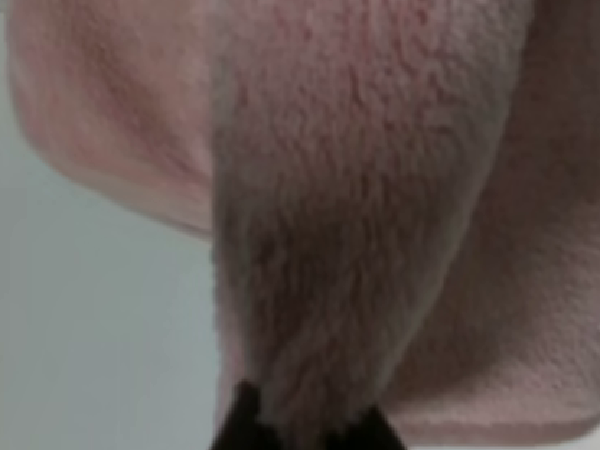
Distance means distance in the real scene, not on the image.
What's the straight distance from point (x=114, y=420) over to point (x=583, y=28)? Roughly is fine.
Just about 0.19 m.

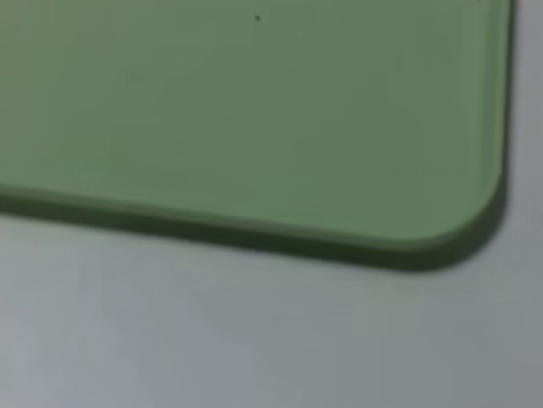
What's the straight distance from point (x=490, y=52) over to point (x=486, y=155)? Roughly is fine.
Just about 0.04 m.

